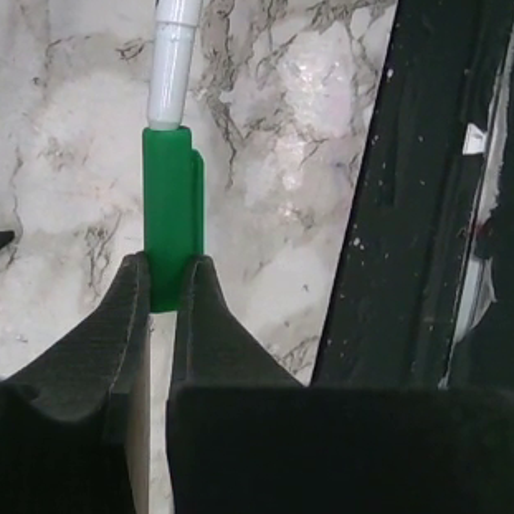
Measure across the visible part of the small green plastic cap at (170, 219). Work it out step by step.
Physical size: about 1.3 cm
Endpoints: (144, 220), (202, 219)
Size in the image = sqrt((202 - 144)^2 + (220 - 219)^2) = 58 px
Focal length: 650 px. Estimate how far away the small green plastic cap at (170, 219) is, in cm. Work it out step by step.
Depth = focal length * physical size / size in the image = 650 * 1.3 / 58 = 14.6 cm
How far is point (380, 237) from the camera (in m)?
0.32
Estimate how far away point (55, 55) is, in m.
0.31
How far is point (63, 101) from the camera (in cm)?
30.3
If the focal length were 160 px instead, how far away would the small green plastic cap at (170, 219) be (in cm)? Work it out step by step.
Depth = focal length * physical size / size in the image = 160 * 1.3 / 58 = 3.6 cm
